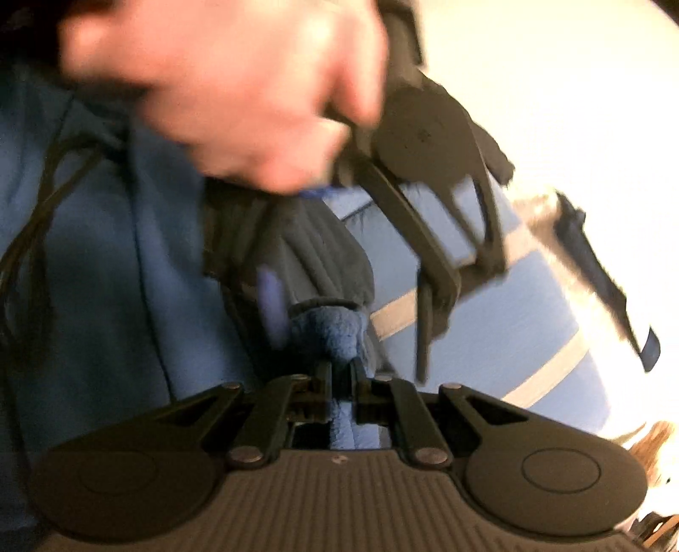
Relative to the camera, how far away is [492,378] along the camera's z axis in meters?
0.426

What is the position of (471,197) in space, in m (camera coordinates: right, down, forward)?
(0.215, -0.149, 0.470)

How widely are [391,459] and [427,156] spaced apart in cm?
11.7

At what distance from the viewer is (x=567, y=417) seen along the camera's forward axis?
38.9 cm

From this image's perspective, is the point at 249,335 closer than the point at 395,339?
Yes

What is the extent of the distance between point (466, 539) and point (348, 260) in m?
0.420

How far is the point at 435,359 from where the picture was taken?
45.1cm

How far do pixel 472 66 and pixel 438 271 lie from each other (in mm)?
941

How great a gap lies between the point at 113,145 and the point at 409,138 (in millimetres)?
265

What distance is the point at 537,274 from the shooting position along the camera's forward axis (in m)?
0.440

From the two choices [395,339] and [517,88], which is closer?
[395,339]

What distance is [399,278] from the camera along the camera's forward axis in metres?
0.476

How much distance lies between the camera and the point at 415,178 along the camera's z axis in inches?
5.10

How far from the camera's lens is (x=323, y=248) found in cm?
42.6

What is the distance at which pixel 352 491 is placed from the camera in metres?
0.049

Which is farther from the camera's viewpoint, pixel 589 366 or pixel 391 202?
pixel 589 366

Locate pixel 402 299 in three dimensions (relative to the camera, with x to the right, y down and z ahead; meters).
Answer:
(0.095, 0.015, 0.471)

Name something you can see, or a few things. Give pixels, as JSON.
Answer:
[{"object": "black cord", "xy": [30, 263]}, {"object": "blue cuff", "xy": [331, 331]}]
